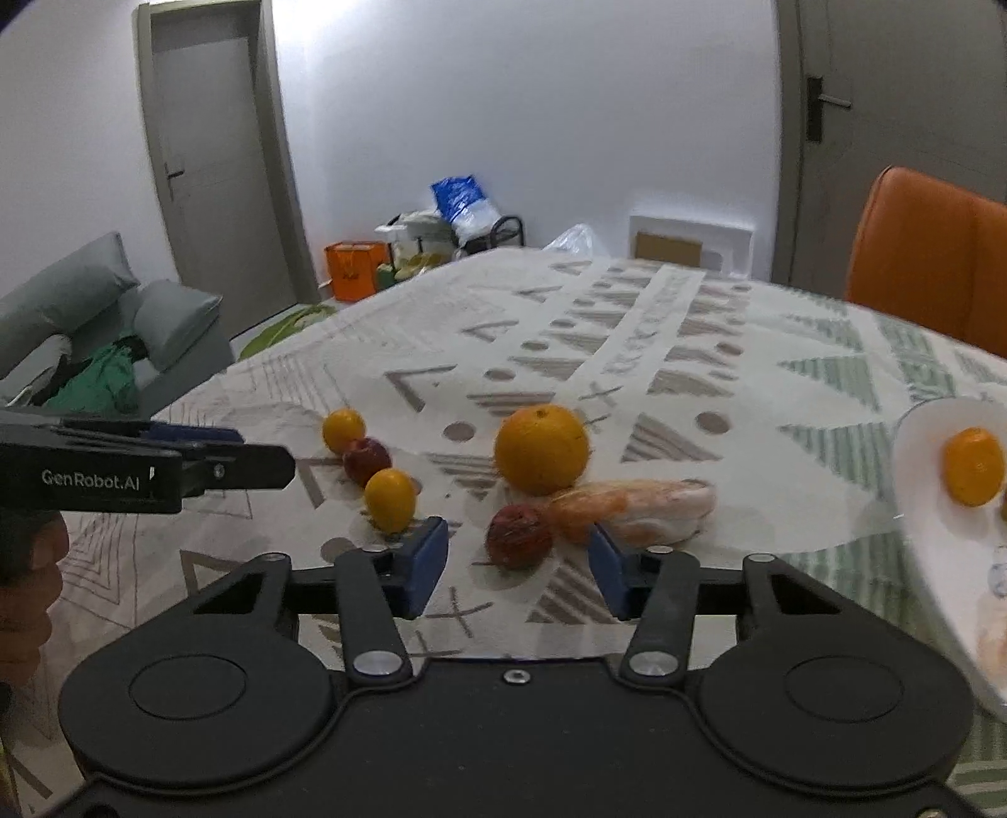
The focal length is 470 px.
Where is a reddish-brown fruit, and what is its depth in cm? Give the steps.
Position in the image: (519, 538)
Endpoints: (486, 536), (551, 536)
Size in pixels = 551 - 486 = 65 px
True size ≈ 2.5 cm
Distance from the camera = focal length · true size / size in pixels = 470 · 2.5 / 65 = 18.1 cm
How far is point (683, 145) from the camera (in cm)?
133.6
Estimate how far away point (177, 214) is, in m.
1.765
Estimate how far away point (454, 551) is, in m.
0.186
